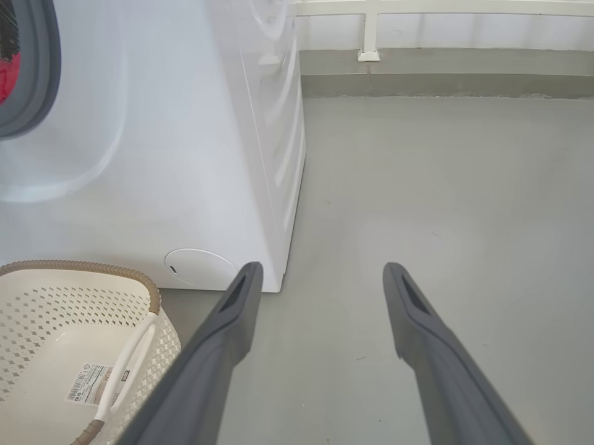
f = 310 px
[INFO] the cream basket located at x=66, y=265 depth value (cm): 39.1
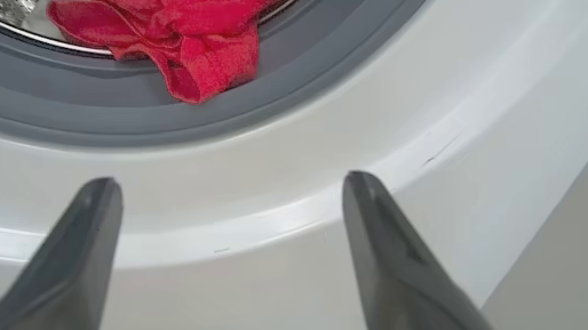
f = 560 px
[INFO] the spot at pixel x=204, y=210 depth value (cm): 33.3
